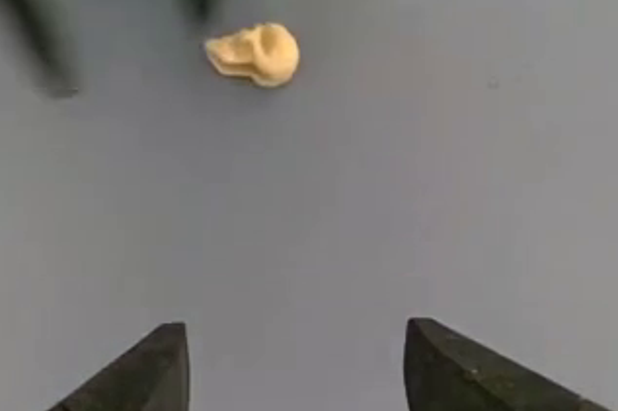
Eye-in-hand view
Operator: Longest side of the tan skull @ x=254, y=55 — how long?
Robot: 0.9 inches
